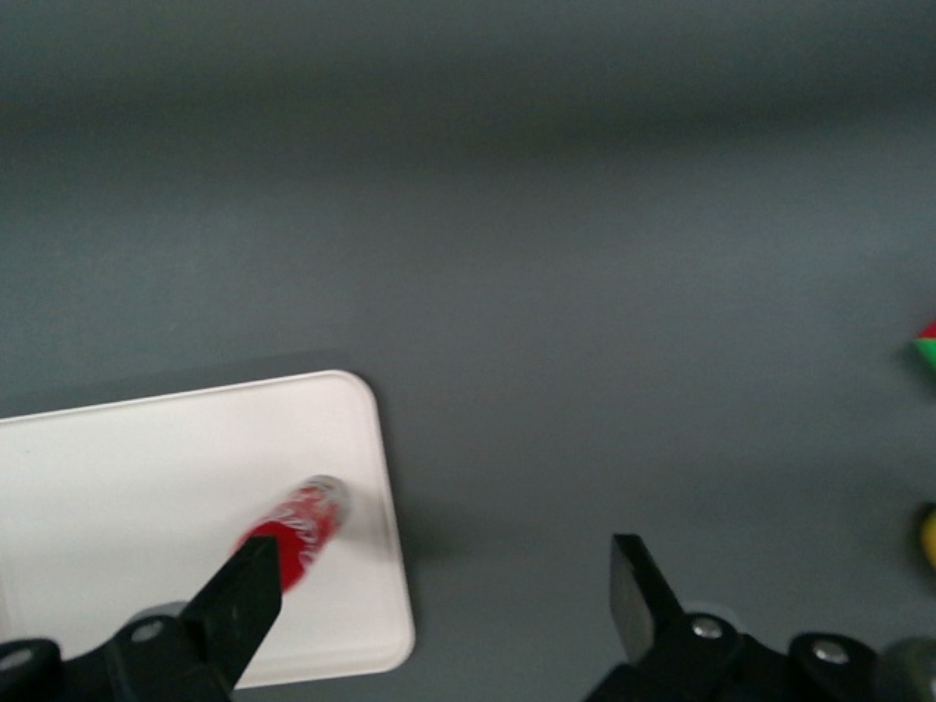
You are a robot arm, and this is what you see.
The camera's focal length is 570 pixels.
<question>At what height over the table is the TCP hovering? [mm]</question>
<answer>292</answer>
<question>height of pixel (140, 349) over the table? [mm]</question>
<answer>0</answer>
